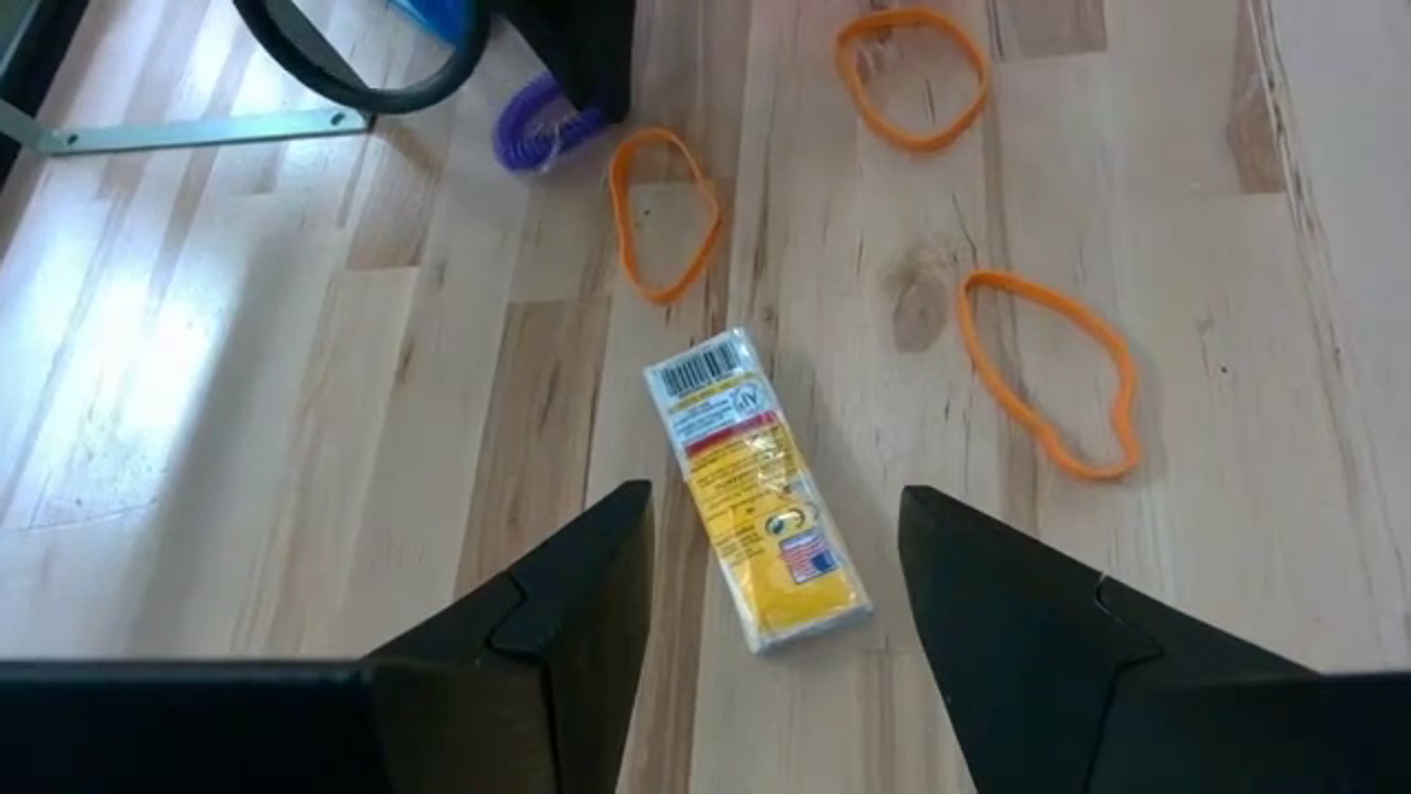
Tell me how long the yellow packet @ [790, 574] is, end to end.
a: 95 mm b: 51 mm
a: 95 mm
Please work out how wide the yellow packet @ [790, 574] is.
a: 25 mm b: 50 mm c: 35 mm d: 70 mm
c: 35 mm
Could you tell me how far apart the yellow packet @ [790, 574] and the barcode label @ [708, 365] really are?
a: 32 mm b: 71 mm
b: 71 mm
